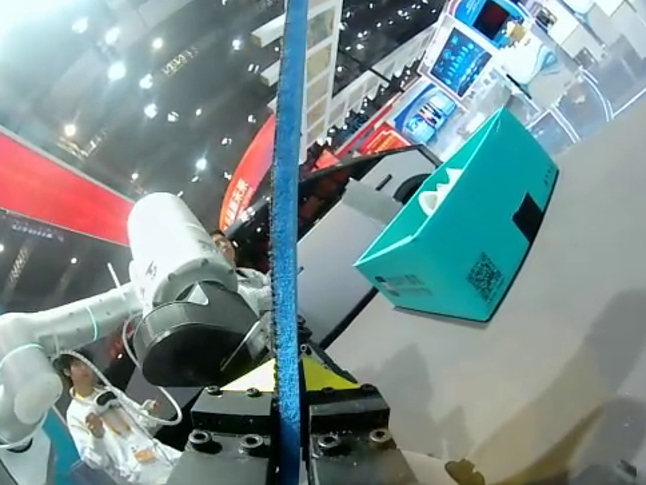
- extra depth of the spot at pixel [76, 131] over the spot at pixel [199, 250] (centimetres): 310
